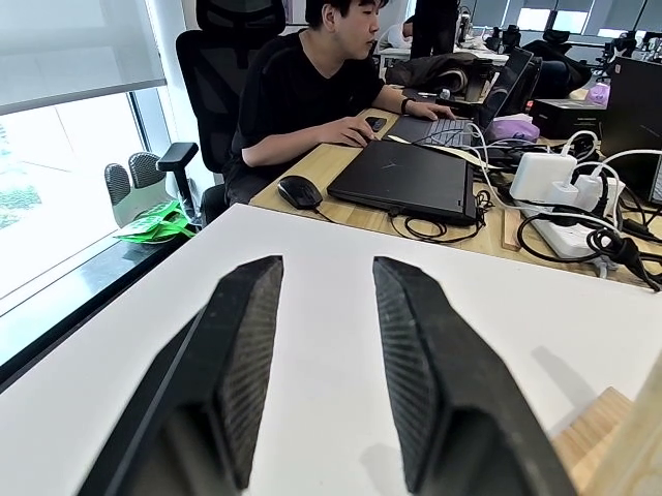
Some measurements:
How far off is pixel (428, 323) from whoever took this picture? Roughly 6 cm
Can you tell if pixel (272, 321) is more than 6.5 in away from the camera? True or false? False
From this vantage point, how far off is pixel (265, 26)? Roughly 119 cm
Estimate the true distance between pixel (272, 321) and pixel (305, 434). Roughly 20 cm
